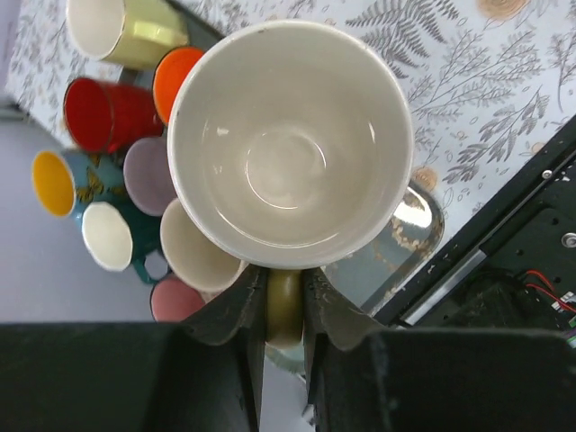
How far back from the lens is the point at [286, 144]?
(A) 24.9 cm (B) 14.8 cm (C) 41.9 cm
B
Estimate how far from the lens the point at [76, 52] is.
(A) 52.2 cm (B) 16.2 cm (C) 29.1 cm
A
depth from camera for the point at [43, 306]
(A) 73.3 cm (B) 13.7 cm (C) 24.0 cm (D) 41.9 cm
D
What's the distance from my viewpoint to the point at [312, 100]?
(A) 3.5 cm (B) 13.4 cm (C) 26.1 cm (D) 6.9 cm
B
which is deeper the point at [129, 78] or the point at [410, 18]
(A) the point at [410, 18] (B) the point at [129, 78]
B
From the camera, how far is the point at [451, 248]?
(A) 83.8 cm (B) 55.6 cm (C) 37.0 cm
C
